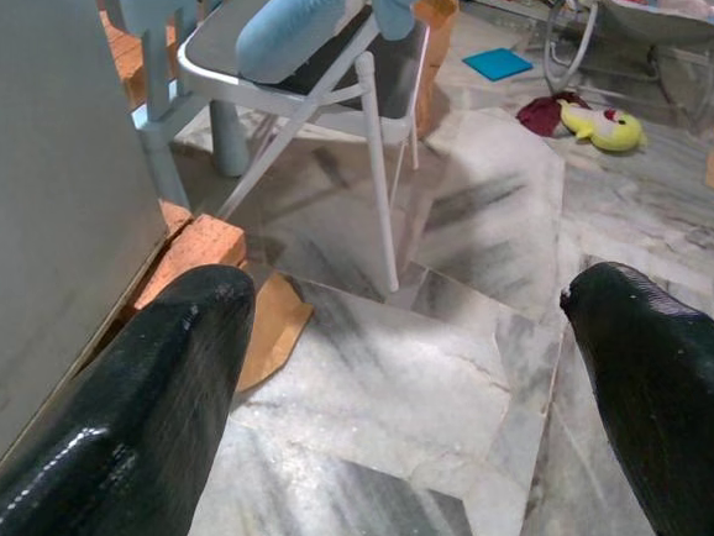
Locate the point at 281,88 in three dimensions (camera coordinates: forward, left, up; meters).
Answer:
(0.716, 0.109, 0.259)

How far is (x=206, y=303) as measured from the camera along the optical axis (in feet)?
0.263

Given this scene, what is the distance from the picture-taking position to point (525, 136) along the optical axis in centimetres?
138.7

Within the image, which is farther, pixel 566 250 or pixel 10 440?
pixel 566 250

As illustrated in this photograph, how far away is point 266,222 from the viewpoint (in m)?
1.085

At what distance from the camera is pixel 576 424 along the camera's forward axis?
879 mm

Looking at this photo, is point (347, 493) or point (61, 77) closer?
point (61, 77)

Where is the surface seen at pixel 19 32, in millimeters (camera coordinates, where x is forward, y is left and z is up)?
(427, 287, 200)

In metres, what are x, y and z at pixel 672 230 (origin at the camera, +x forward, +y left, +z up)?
(1.217, -0.791, 0.094)

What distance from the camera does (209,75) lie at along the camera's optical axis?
724mm

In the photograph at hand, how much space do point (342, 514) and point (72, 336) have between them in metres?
0.455

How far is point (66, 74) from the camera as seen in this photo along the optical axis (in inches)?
19.18

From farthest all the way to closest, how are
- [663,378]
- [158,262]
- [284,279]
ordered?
[284,279] > [158,262] > [663,378]

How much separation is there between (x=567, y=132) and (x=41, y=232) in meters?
1.354

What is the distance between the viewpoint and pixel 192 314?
75 millimetres

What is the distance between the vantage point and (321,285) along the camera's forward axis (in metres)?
0.997

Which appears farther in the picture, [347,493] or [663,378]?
[347,493]

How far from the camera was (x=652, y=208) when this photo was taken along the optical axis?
1258 mm

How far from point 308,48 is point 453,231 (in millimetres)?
622

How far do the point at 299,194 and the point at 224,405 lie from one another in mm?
1082

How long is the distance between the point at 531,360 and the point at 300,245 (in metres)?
0.517

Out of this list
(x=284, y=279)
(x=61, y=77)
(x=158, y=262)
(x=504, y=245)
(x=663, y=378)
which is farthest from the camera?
(x=504, y=245)

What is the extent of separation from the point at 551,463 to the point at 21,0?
91.9cm
